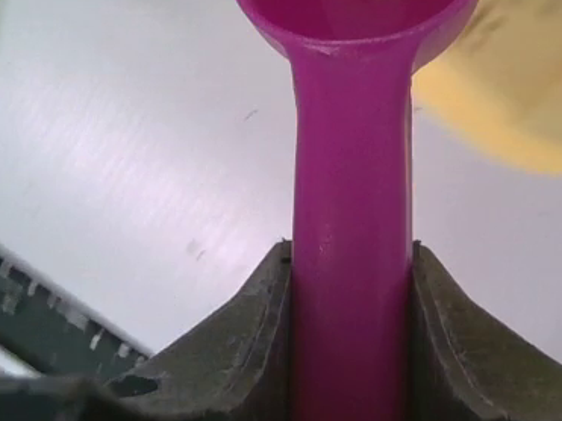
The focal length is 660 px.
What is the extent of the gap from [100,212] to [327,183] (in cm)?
27.3

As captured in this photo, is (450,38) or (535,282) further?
(535,282)

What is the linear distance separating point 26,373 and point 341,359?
0.340 meters

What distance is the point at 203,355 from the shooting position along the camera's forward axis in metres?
0.087

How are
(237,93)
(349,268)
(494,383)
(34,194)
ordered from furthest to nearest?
(34,194) > (237,93) > (349,268) > (494,383)

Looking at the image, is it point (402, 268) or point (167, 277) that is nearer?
point (402, 268)

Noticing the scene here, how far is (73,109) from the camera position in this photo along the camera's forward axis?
14.15 inches

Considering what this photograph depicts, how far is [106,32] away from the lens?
0.345 m

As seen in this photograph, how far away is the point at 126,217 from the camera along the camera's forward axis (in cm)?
37.1

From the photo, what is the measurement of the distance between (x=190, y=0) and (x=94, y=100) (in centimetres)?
7.4

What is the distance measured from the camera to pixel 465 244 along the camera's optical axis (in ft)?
1.128

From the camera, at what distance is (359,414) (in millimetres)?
109

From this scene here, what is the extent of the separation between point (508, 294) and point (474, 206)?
0.176 ft

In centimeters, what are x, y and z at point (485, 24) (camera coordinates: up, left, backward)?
(6.7, -7.4, -22.8)

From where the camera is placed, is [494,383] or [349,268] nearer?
[494,383]

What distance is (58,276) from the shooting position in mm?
387

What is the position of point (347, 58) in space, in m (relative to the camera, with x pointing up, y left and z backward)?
(0.030, -0.013, -0.127)

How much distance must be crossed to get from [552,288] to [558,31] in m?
0.167

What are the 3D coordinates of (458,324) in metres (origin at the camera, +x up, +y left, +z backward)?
(-0.017, -0.026, -0.095)

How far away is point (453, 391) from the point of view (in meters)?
0.072

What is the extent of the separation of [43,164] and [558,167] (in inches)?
10.52

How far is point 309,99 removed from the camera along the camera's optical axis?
5.01 inches

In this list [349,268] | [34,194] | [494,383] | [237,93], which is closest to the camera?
[494,383]
